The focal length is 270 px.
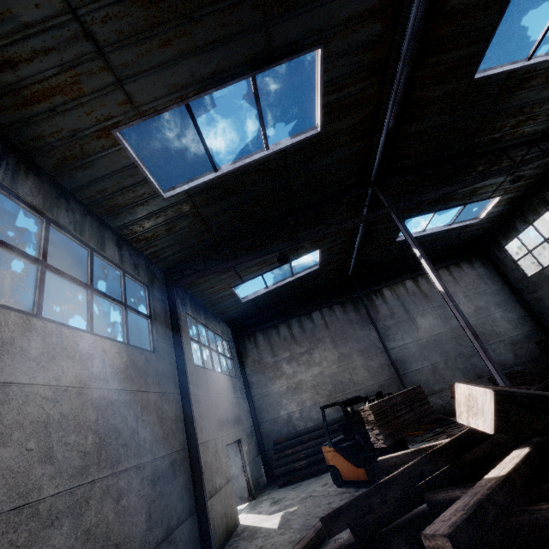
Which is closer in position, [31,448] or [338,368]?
[31,448]

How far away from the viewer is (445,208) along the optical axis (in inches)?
491

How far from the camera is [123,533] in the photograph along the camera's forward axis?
14.2ft

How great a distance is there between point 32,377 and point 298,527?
705 centimetres

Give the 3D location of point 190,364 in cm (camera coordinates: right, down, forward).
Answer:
(-275, 298, 903)

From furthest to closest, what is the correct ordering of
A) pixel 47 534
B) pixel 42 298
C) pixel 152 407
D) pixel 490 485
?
1. pixel 152 407
2. pixel 42 298
3. pixel 47 534
4. pixel 490 485

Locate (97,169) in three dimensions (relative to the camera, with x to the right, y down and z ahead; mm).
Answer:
(-3695, -2192, 5727)

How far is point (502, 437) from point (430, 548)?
2.84 meters

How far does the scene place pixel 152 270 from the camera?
856 centimetres

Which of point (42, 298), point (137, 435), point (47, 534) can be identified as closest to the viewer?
point (47, 534)

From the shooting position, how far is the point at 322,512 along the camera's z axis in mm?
7340

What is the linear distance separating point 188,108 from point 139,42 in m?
1.28

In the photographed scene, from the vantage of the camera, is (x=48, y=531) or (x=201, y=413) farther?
(x=201, y=413)

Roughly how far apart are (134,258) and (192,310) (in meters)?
3.86

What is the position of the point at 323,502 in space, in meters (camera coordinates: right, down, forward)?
(1.44, 6.67, 8.04)

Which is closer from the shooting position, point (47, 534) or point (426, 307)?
point (47, 534)

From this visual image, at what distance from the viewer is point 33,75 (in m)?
4.20

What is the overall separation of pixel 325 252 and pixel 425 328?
7397mm

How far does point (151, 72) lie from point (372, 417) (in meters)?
8.90

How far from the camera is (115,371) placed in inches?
212

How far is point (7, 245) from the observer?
409 centimetres

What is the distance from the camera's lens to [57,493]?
11.6ft

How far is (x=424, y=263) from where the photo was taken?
8.34m
